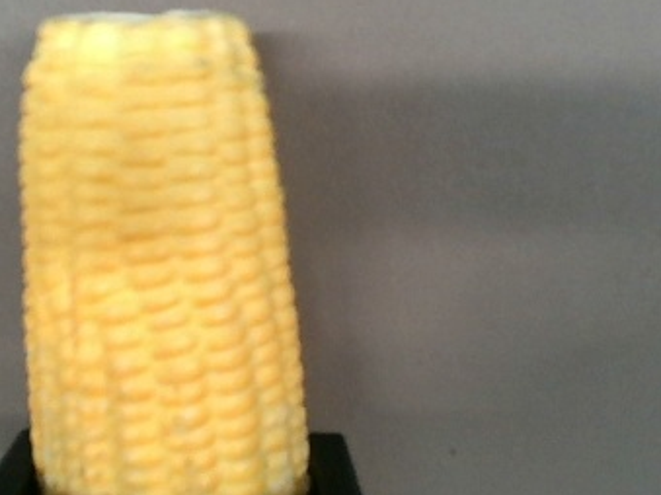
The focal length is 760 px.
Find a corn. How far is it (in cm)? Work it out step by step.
Position in the image: (160, 316)
Endpoints: (28, 347), (297, 332)
Span in the image = √((297 - 28)² + (347 - 332)²) = 269 px
Physical span ≈ 4.4 cm
Distance from the camera = focal length × physical span / span in the image = 760 × 4.4 / 269 = 12.4 cm
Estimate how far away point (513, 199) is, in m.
0.152
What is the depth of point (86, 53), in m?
0.115
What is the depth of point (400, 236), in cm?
15.4
